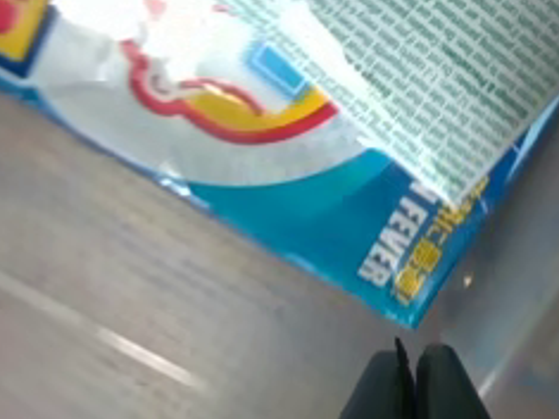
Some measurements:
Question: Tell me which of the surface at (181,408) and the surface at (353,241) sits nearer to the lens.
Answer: surface at (353,241)

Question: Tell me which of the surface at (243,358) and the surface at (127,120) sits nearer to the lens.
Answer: surface at (127,120)

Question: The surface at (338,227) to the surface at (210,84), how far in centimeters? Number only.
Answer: 3.9

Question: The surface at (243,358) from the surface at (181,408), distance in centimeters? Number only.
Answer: 2.5

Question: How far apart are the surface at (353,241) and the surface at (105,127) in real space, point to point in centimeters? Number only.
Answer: 5.6

